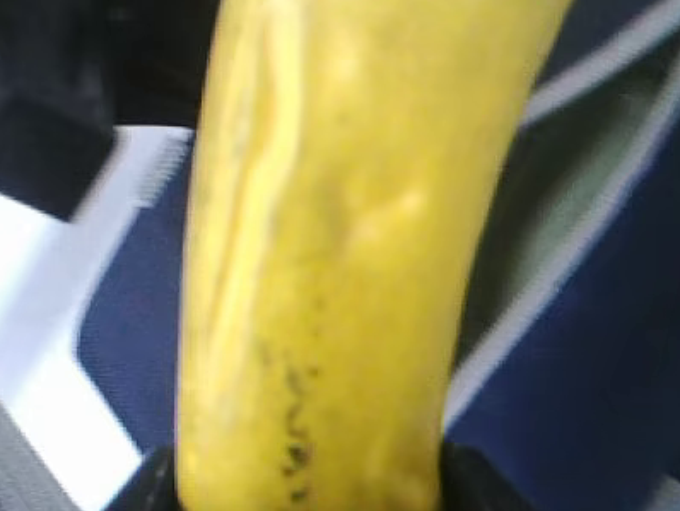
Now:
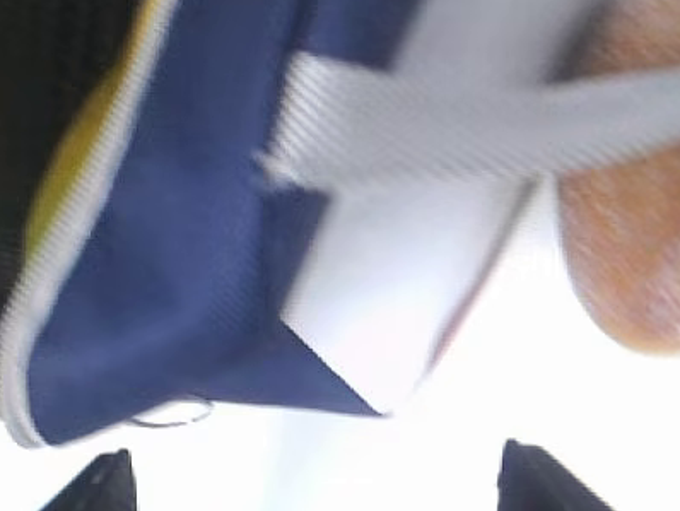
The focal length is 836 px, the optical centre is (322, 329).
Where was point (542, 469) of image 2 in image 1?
on the gripper
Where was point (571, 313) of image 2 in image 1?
out of view
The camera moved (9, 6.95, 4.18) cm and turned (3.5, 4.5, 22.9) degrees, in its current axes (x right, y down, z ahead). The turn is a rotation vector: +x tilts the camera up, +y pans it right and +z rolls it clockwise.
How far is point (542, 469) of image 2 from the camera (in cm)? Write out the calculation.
Match in image 1: it moves with the camera, so can't triangulate
Estimated depth ≈ 10.8 cm
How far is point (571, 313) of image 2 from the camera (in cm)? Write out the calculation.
Match in image 1: out of view, so can't triangulate
Estimated depth ≈ 26.6 cm
